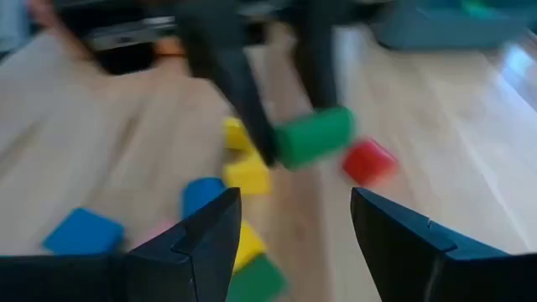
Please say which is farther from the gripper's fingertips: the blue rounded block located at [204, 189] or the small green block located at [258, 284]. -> the blue rounded block
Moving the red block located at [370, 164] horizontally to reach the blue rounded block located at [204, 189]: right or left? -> left
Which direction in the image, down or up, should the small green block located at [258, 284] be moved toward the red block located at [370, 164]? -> up
